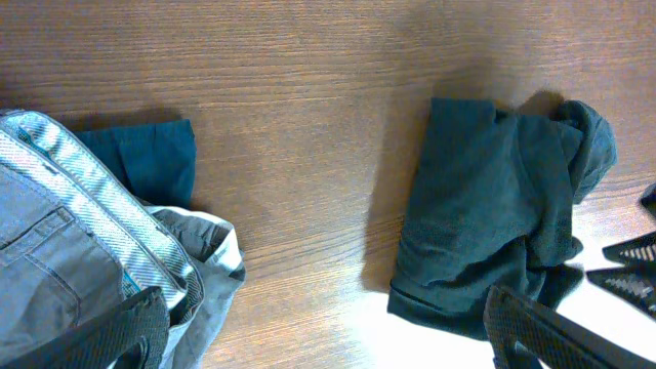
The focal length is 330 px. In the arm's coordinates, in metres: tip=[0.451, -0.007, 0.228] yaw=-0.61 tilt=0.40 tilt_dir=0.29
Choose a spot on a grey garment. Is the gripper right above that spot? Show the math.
Grey garment: pixel (203, 232)
Going straight down, the gripper lands at: (265, 185)
Offset right in the picture ≈ -0.057 m
Offset up in the picture ≈ -0.036 m
Picture right, in the arm's axes = (cos(yaw), sin(yaw)) = (cos(-0.61), sin(-0.61)) = (0.820, -0.573)
Picture up, in the arm's axes = (-sin(yaw), cos(yaw)) = (0.573, 0.820)
Move = offset right · picture right + offset up · picture up = -0.057 · (0.820, -0.573) + (-0.036) · (0.573, 0.820) = (-0.067, 0.003) m
New position = tip + move = (0.451, -0.007) + (-0.067, 0.003) = (0.384, -0.004) m
Length of the move = √((-0.067)² + 0.003²) = 0.067 m
Lined up (within 0.02 m)? 0.067 ≥ 0.02, so no
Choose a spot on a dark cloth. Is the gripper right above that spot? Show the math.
Dark cloth: pixel (147, 153)
Going straight down, the gripper lands at: (265, 185)
Offset right in the picture ≈ -0.098 m
Offset up in the picture ≈ 0.033 m
Picture right, in the arm's axes = (cos(yaw), sin(yaw)) = (cos(-0.61), sin(-0.61)) = (0.820, -0.573)
Picture up, in the arm's axes = (-sin(yaw), cos(yaw)) = (0.573, 0.820)
Move = offset right · picture right + offset up · picture up = -0.098 · (0.820, -0.573) + 0.033 · (0.573, 0.820) = (-0.061, 0.083) m
New position = tip + move = (0.451, -0.007) + (-0.061, 0.083) = (0.390, 0.076) m
Length of the move = √((-0.061)² + 0.083²) = 0.103 m
Lined up (within 0.02 m)? 0.103 ≥ 0.02, so no
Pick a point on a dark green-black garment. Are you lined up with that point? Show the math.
Dark green-black garment: pixel (514, 165)
Going straight down, the gripper lands at: (265, 185)
Offset right in the picture ≈ 0.262 m
Offset up in the picture ≈ 0.018 m
Picture right, in the arm's axes = (cos(yaw), sin(yaw)) = (cos(-0.61), sin(-0.61)) = (0.820, -0.573)
Picture up, in the arm's axes = (-sin(yaw), cos(yaw)) = (0.573, 0.820)
Move = offset right · picture right + offset up · picture up = 0.262 · (0.820, -0.573) + 0.018 · (0.573, 0.820) = (0.225, -0.135) m
New position = tip + move = (0.451, -0.007) + (0.225, -0.135) = (0.676, -0.142) m
Length of the move = √(0.225² + (-0.135)²) = 0.262 m
Lined up (within 0.02 m)? 0.262 ≥ 0.02, so no
